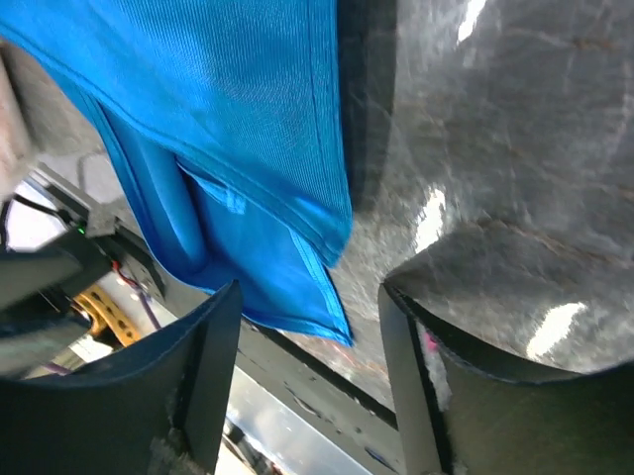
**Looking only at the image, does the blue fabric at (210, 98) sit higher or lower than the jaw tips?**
The blue fabric at (210, 98) is higher in the image.

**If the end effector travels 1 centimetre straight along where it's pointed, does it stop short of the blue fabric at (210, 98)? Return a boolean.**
True

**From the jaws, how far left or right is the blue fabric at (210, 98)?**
Around 3.1 centimetres to the left.

